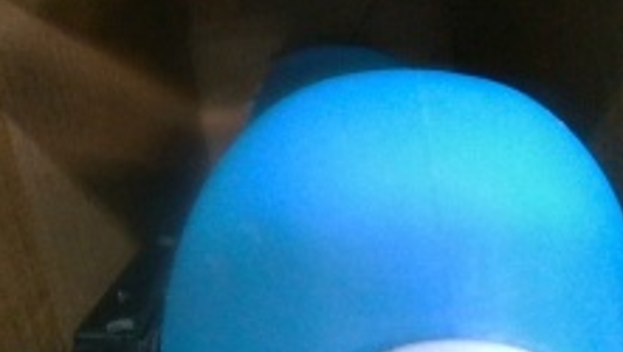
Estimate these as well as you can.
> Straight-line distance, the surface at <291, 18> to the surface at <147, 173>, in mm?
around 87 mm
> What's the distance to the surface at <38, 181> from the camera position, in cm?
around 9.4 cm
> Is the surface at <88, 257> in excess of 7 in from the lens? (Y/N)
N
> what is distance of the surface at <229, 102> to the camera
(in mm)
around 217 mm
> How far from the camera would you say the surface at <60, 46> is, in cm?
around 11.1 cm
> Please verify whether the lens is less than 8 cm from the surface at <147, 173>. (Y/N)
N
